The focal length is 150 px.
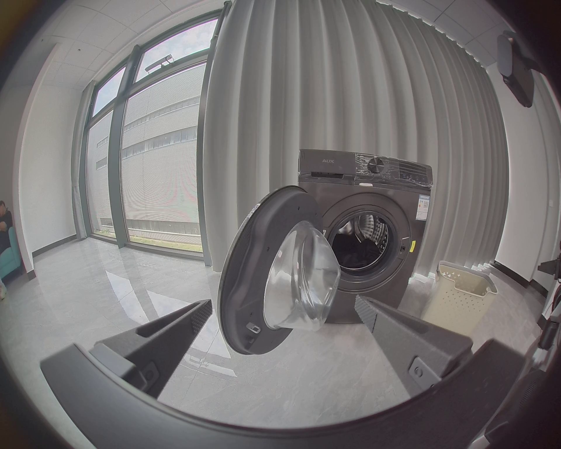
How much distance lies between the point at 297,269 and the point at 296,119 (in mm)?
918

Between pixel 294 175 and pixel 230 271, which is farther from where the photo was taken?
pixel 294 175

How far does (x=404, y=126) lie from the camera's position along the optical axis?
766 mm

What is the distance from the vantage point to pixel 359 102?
76.3 centimetres

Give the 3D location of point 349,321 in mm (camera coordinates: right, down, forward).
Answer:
(371, 516, 681)

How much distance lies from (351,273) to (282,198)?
561 mm

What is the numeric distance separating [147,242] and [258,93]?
2010 millimetres

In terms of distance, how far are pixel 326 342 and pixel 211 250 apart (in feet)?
3.185

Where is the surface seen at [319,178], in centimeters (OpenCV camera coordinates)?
(14.8, -16.9, 54.4)

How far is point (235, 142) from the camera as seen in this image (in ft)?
2.884

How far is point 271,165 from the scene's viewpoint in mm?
912

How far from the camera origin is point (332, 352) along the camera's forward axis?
0.542 m

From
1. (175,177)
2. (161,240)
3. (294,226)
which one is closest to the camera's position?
(294,226)

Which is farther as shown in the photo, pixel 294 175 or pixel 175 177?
pixel 175 177

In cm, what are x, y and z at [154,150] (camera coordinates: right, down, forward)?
(-131.0, -77.0, 121.0)

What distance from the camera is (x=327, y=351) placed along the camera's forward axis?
55.2 centimetres

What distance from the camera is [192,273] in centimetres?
114.9

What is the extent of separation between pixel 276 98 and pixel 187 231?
1.431 meters

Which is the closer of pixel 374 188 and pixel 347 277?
pixel 374 188

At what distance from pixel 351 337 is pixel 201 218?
4.163 feet

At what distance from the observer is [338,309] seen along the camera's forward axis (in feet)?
2.206

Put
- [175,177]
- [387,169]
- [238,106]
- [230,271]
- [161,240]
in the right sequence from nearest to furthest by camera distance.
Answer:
[230,271] < [387,169] < [238,106] < [175,177] < [161,240]

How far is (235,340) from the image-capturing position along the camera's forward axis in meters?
0.224
